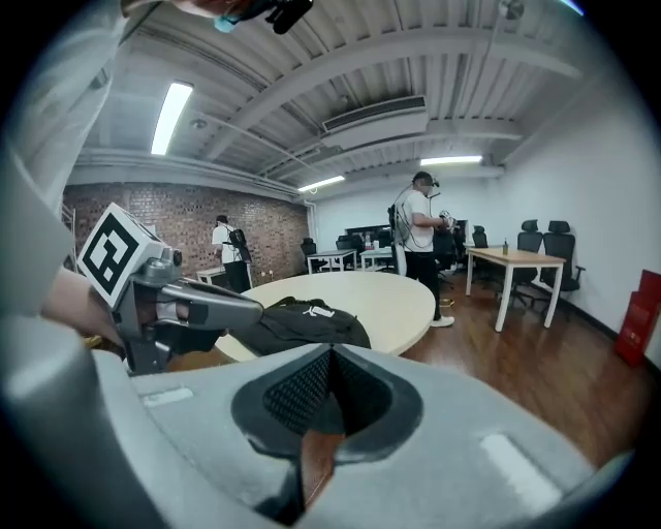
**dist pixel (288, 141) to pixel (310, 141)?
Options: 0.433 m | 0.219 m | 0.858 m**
0.433 m

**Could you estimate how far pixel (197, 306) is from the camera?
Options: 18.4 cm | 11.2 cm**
11.2 cm

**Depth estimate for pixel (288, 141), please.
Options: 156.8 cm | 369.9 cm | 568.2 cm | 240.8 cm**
240.8 cm

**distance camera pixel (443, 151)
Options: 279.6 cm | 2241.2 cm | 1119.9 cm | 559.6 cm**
279.6 cm

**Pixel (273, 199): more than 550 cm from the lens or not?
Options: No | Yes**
No

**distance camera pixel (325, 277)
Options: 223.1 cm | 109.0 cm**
109.0 cm

